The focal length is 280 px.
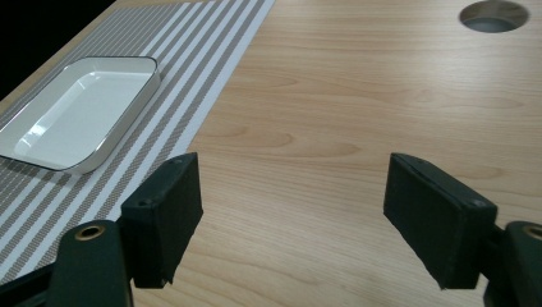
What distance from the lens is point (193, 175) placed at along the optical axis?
9.2 centimetres

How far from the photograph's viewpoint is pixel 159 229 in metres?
0.07

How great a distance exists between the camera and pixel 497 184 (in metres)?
0.16

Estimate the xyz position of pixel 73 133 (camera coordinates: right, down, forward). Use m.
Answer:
(-0.210, -0.022, 0.294)

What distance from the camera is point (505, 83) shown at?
19.6 centimetres

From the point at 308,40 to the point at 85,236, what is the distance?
26.9cm

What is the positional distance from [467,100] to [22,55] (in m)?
0.58

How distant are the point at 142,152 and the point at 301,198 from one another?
0.15m

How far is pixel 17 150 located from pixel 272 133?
0.29 m

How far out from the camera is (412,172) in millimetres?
84

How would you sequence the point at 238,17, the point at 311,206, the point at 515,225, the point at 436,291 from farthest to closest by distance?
the point at 238,17 > the point at 311,206 > the point at 436,291 > the point at 515,225

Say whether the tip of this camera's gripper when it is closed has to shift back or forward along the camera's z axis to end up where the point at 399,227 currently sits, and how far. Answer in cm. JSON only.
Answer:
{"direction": "back", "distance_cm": 2.1}

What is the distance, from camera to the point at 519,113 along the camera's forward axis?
0.18 m

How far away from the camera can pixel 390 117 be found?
20.4 centimetres

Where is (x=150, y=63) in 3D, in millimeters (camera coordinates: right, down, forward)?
(-134, -102, 309)

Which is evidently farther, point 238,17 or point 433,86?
point 238,17

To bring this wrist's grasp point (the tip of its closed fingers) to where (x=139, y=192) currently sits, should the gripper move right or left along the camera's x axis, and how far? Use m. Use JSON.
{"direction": "left", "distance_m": 0.043}

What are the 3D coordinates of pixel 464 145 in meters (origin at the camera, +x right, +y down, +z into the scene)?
(0.126, -0.006, 0.178)

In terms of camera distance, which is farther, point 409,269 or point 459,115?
point 459,115

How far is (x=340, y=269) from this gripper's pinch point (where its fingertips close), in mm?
78

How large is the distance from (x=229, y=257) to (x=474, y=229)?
14.1cm

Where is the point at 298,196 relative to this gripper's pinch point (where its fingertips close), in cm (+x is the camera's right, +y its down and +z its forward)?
(1.0, 2.0, 7.5)

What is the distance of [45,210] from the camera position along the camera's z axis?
0.788ft

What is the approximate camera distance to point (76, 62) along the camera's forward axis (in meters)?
0.34

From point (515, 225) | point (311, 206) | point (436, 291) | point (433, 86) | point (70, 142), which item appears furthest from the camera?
point (70, 142)

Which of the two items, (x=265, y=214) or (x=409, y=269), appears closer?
(x=409, y=269)

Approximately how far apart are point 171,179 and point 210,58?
25.9cm
